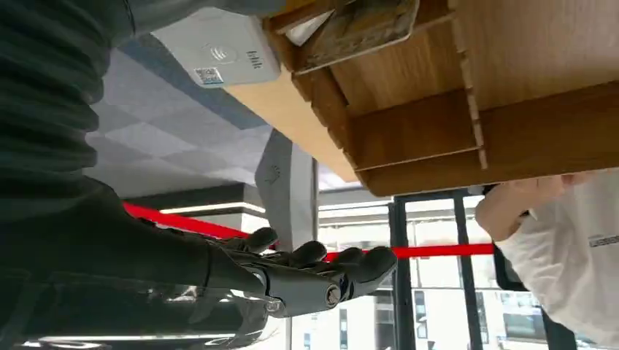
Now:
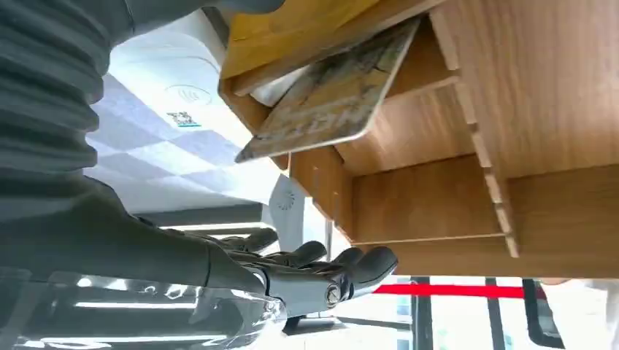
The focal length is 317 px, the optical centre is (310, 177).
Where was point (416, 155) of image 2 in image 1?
[408, 95]
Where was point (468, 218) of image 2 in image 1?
[450, 138]
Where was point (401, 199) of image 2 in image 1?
[396, 131]
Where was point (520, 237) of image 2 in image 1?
[489, 154]
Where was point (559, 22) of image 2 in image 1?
out of view
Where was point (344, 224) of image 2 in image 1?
[351, 153]
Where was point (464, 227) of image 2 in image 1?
[447, 145]
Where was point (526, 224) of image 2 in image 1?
[493, 143]
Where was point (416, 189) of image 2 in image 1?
[408, 122]
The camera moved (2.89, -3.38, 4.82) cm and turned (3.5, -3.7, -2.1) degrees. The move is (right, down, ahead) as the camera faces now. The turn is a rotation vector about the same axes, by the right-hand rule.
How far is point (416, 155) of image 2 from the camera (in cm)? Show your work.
Same point in image 1: (408, 95)
Lens distortion: small
With the camera's turn undone = (408, 95) rotated by (-3.5, 3.7, 2.1) degrees = (432, 118)
Shift in y = 118 − 155 = -37 px
Pixels from centre = 118 − 177 = -59 px
Depth = (focal length × move down − pixels from centre × move ahead) / shift = (317 × (-3.38) − (-59) × 4.82) / (-37) = (-1071.46 − (-284.38)) / (-37) = -787.08 / (-37) = 21.3 cm
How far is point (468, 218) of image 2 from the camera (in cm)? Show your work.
Same point in image 1: (450, 138)
Lens distortion: small
With the camera's turn undone = (450, 138) rotated by (-3.5, 3.7, 2.1) degrees = (475, 162)
Shift in y = 162 − 218 = -56 px
Pixels from centre = 162 − 177 = -15 px
Depth = (focal length × move down − pixels from centre × move ahead) / shift = (317 × (-3.38) − (-15) × 4.82) / (-56) = (-1071.46 − (-72.3)) / (-56) = -999.16 / (-56) = 17.8 cm
